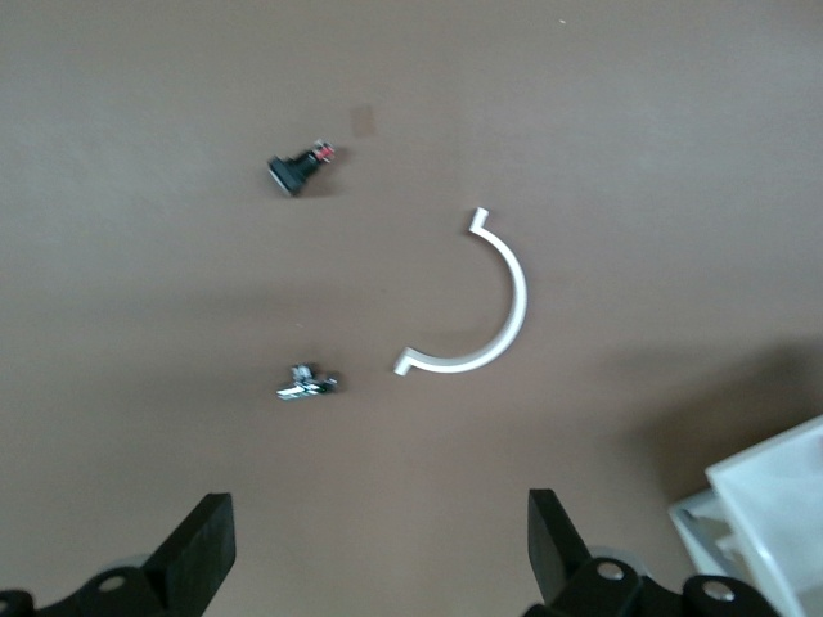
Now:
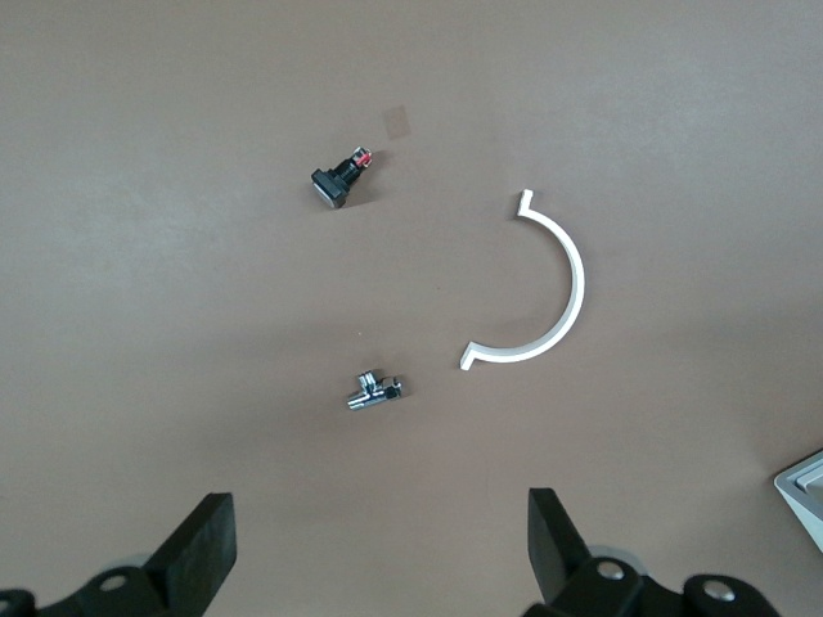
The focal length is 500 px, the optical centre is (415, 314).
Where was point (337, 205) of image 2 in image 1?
[292, 194]
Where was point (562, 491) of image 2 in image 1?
[478, 500]
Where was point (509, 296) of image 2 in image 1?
[452, 308]
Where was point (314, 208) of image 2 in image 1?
[268, 194]
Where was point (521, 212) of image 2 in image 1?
[473, 229]
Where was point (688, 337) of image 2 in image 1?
[613, 369]
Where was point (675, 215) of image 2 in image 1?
[617, 253]
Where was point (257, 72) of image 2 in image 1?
[226, 45]
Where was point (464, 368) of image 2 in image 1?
[399, 373]
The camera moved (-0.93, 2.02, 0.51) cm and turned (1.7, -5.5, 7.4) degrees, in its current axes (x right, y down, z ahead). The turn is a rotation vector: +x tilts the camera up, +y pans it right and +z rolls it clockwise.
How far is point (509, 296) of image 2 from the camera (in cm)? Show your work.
Same point in image 1: (452, 308)
Lens distortion: small
Corrected for the turn = (452, 308) rotated by (-1.7, 5.5, -7.4) degrees = (500, 315)
Disparity in y = 315 - 296 = 19 px
Pixels from centre = 315 - 314 = 1 px
Depth = (focal length × move down - pixels from centre × move ahead) / disparity = (500 × 2.02 - 1 × 0.51) / 19 = (1010 - 0.51) / 19 = 1009.49 / 19 = 53.1 cm
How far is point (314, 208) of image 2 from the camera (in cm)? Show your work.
Same point in image 1: (268, 194)
Lens distortion: small
Corrected for the turn = (268, 194) rotated by (-1.7, 5.5, -7.4) degrees = (307, 228)
Disparity in y = 228 - 208 = 20 px
Pixels from centre = 228 - 314 = -86 px
Depth = (focal length × move down - pixels from centre × move ahead) / disparity = (500 × 2.02 - (-86) × 0.51) / 20 = (1010 - (-43.86)) / 20 = 1053.86 / 20 = 52.7 cm
